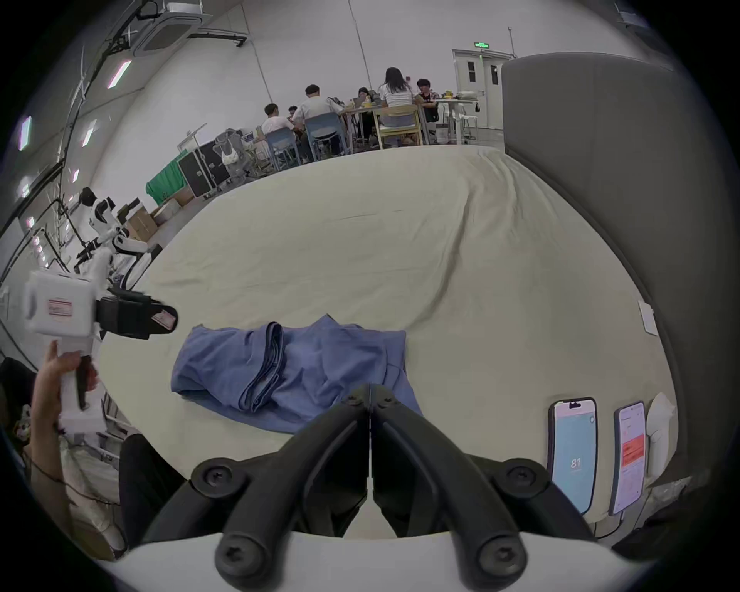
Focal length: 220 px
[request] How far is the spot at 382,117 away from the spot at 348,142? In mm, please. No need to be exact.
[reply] 825 mm.
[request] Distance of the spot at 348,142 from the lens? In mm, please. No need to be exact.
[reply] 2803 mm.
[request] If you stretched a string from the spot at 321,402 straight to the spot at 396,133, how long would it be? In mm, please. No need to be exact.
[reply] 2978 mm.
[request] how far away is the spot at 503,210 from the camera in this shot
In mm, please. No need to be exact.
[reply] 468 mm.
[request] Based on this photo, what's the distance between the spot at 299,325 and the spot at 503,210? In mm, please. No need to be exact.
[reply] 547 mm.
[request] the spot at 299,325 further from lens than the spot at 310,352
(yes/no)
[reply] Yes.
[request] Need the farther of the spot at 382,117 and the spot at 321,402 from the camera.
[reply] The spot at 382,117.
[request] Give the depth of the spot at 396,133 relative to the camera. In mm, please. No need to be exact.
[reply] 2246 mm.
